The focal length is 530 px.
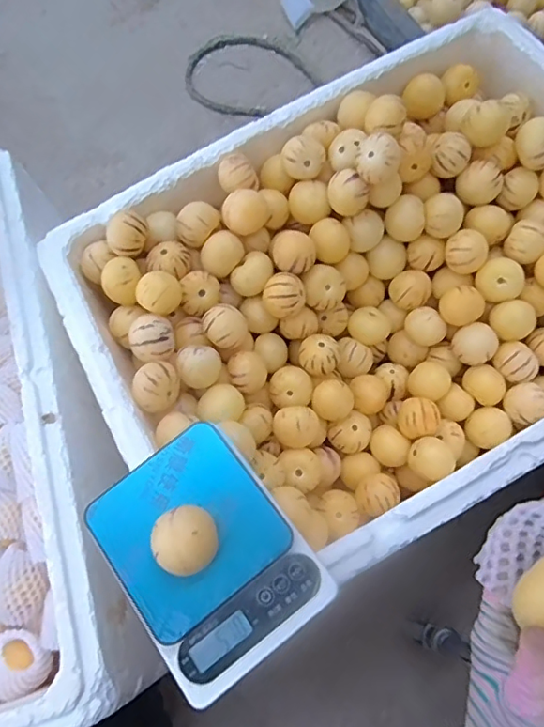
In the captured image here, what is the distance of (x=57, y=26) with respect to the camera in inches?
48.63

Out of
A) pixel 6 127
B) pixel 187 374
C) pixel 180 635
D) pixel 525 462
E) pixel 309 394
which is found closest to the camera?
pixel 180 635

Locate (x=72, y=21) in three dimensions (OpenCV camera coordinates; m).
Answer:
(-0.463, -0.795, 1.242)

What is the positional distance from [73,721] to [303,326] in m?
0.40

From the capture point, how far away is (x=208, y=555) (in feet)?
1.23

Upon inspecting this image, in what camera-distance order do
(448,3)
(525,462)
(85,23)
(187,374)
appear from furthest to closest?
(85,23) > (448,3) > (187,374) > (525,462)

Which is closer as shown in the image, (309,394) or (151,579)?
(151,579)

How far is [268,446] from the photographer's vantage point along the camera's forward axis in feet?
1.83

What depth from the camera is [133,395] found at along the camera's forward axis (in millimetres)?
501

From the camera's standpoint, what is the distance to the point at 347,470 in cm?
58.3

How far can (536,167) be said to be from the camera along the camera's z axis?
1.936 ft

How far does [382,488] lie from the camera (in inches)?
21.02

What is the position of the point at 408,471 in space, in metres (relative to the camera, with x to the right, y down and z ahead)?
(0.151, 0.120, 0.592)

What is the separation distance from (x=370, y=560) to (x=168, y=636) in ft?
0.53

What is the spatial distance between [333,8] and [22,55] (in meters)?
0.69

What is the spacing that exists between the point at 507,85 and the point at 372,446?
1.502 feet

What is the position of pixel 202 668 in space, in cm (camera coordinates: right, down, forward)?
(-5.1, 22.0, 38.7)

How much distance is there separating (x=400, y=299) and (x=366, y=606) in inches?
16.34

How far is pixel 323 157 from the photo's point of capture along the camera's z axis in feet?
1.90

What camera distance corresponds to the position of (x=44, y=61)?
1185 millimetres

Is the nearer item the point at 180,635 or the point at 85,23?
the point at 180,635

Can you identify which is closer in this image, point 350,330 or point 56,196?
point 350,330

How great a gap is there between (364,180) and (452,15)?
0.71m
